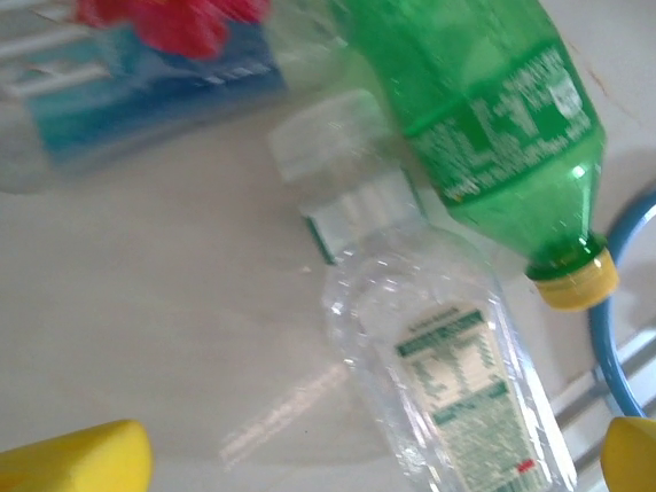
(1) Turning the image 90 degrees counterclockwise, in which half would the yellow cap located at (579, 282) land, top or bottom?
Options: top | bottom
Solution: top
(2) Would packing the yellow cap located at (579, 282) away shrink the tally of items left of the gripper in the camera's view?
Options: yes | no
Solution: no
